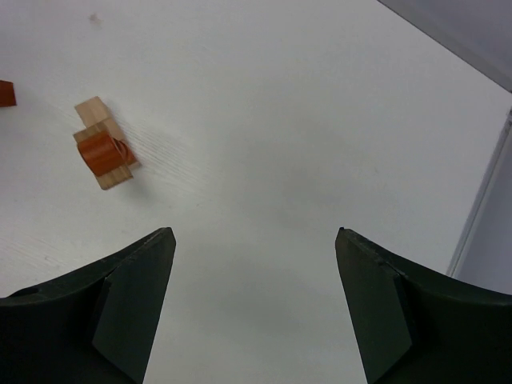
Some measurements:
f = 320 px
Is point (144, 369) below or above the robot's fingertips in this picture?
below

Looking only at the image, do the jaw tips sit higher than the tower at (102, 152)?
no

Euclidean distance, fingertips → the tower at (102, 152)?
~201 millimetres

